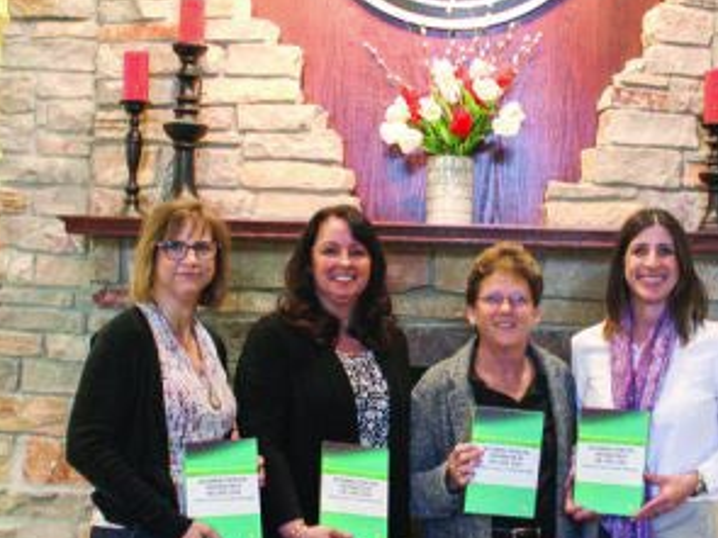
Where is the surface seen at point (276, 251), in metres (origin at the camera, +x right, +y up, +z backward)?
(-0.24, 0.05, -3.34)

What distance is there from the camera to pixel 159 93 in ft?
11.6

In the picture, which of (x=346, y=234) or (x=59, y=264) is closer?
(x=346, y=234)

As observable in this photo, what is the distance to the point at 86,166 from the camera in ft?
11.7

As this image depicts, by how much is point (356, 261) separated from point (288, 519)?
54 centimetres

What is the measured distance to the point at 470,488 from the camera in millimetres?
2266

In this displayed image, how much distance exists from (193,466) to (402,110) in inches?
59.6

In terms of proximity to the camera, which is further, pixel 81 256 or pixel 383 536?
pixel 81 256

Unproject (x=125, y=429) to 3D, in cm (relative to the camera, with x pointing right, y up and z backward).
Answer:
(-46, -32, -229)

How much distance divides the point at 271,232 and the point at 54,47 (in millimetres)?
972

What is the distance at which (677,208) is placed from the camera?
338cm

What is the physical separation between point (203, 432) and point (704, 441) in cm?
106

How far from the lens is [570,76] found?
11.7 ft

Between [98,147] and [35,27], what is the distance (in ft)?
1.40

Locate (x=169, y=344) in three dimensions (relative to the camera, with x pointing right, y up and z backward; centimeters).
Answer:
(-39, -16, -237)

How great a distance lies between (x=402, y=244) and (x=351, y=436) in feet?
3.42

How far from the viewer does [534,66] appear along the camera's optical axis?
141 inches

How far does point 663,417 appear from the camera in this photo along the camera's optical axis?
7.83ft

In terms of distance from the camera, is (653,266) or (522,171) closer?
(653,266)

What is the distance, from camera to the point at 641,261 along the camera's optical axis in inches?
95.7

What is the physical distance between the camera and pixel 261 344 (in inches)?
93.6
